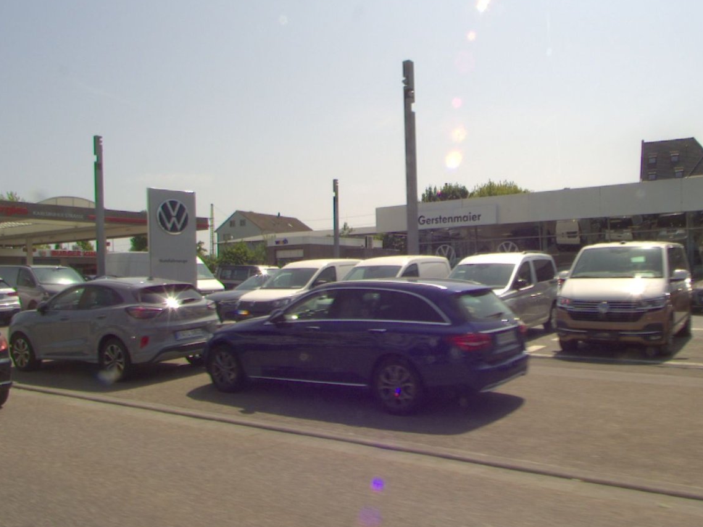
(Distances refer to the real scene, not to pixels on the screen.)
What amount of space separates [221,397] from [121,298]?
2.82m

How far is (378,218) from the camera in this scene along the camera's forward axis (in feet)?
94.8

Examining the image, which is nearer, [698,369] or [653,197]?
[698,369]

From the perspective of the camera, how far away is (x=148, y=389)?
9.09 m

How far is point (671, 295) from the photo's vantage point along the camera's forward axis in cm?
979

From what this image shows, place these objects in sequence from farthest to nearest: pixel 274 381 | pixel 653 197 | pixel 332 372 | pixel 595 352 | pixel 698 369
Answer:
1. pixel 653 197
2. pixel 595 352
3. pixel 698 369
4. pixel 274 381
5. pixel 332 372

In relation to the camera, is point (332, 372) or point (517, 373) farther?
point (332, 372)

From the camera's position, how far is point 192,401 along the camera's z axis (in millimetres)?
8128

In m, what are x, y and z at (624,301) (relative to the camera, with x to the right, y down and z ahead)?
(4.46, 0.59, 9.48)

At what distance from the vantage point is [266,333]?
7.97m

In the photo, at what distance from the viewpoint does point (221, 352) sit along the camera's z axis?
27.7 feet

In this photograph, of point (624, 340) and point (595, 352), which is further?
point (595, 352)

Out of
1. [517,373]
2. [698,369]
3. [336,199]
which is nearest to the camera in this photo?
[517,373]

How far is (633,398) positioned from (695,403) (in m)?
0.68

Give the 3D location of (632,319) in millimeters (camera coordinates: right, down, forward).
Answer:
(4544, 866, 9347)

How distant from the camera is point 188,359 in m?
11.1

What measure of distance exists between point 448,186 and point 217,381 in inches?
2792

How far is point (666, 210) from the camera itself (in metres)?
21.0

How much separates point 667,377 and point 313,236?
48.1 meters

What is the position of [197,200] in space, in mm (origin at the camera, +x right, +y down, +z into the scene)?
(-4286, -1706, 17664)

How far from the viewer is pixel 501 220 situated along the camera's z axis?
2497 cm

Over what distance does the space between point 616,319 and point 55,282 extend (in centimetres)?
1929

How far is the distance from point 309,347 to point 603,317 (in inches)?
202
